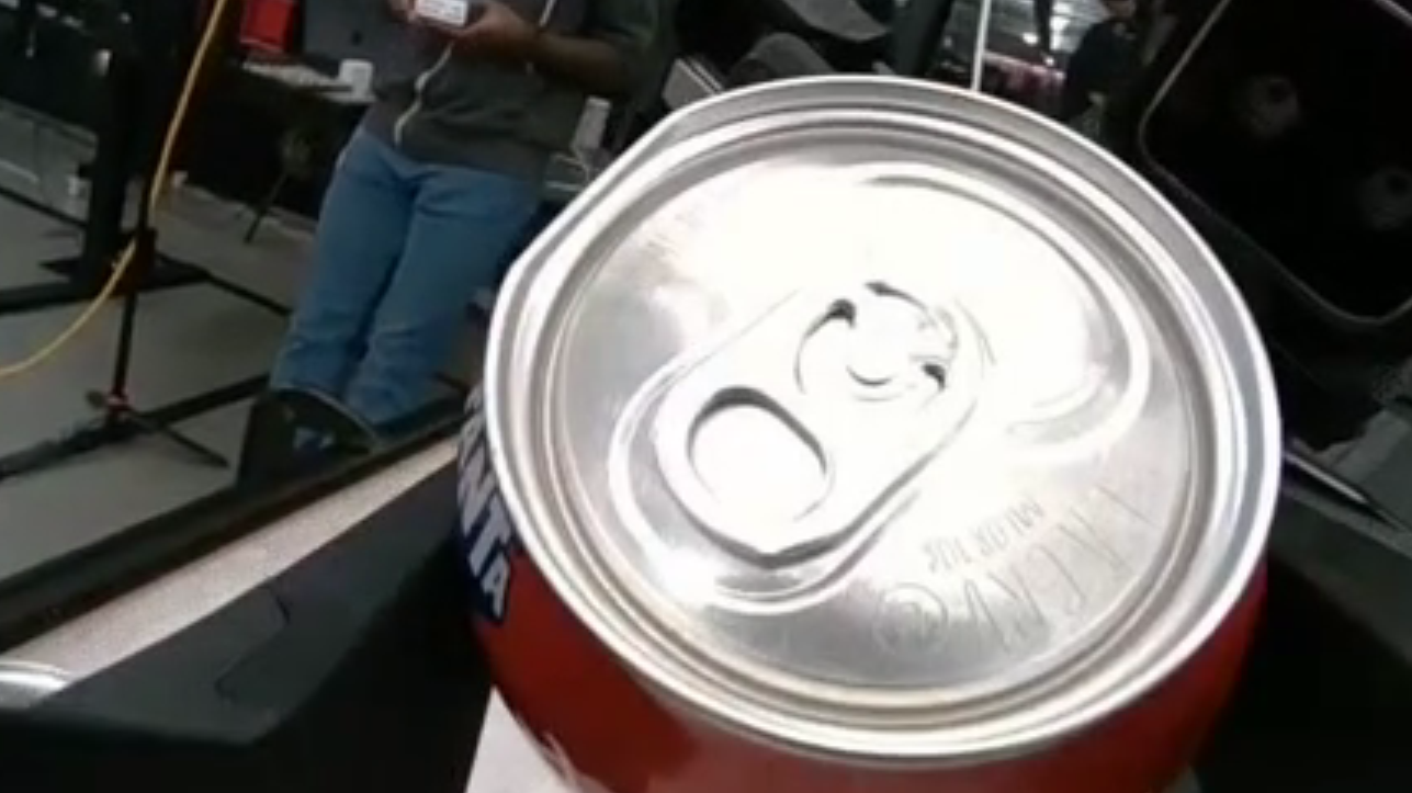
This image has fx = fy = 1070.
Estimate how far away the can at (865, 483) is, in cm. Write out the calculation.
Real size ≈ 6.1 cm
Edges: (462, 483), (1275, 483)
Size in pixels = 1275 − 462 = 813 px
Distance = focal length × real size ÷ size in pixels = 1070 × 6.1 ÷ 813 = 8.0 cm
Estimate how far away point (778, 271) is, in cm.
8.4
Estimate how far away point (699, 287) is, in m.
0.083
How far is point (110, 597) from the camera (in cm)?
45.7
